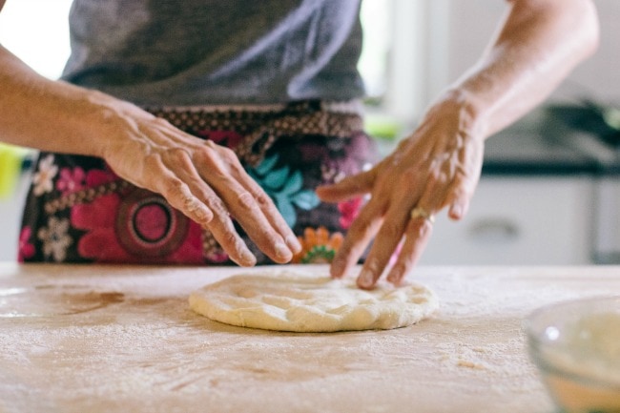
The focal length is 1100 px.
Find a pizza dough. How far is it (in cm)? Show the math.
Location: (311, 303)
Edges: (189, 299), (437, 307)
Span in the image = √((437 - 189)² + (307 - 299)²) = 248 px
Actual span ≈ 21.5 cm
Depth = focal length × actual span / span in the image = 1100 × 21.5 / 248 = 95.4 cm
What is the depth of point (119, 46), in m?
1.148
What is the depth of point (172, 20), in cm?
114.8
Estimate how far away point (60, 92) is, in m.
1.051
